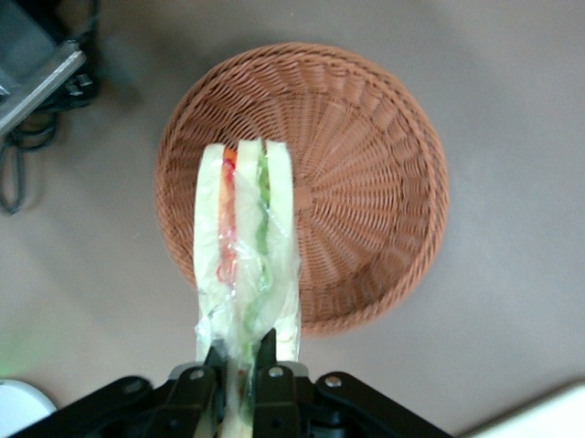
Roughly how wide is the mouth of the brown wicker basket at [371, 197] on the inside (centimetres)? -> 26.5
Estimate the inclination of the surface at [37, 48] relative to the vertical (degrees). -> 75
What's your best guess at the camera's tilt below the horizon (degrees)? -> 72
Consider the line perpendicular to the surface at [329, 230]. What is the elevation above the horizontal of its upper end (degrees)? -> 89
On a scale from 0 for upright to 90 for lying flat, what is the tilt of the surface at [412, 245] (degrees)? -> 28
